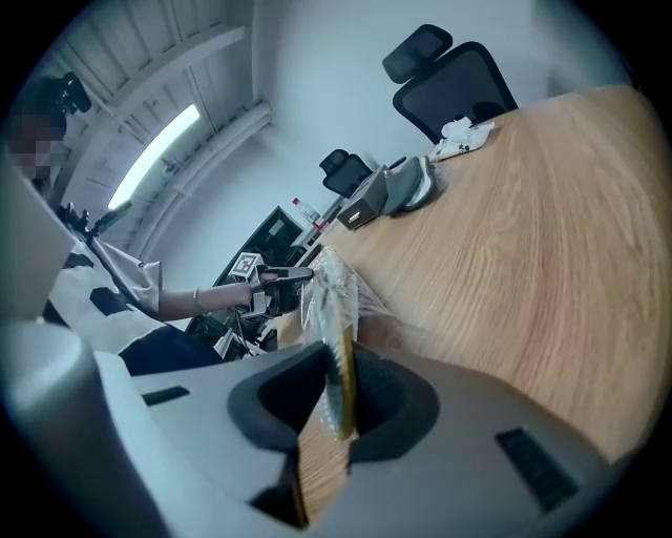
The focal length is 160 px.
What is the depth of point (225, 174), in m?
2.19
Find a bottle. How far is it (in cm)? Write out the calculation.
Position in the image: (311, 215)
Opposite edges: (294, 198), (323, 227)
Span in the image = √((323 − 294)² + (227 − 198)²) = 41 px
Physical span ≈ 20.1 cm
Distance from the camera = focal length × physical span / span in the image = 160 × 20.1 / 41 = 78.4 cm
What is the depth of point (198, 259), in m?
2.27
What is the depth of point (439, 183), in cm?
25.9
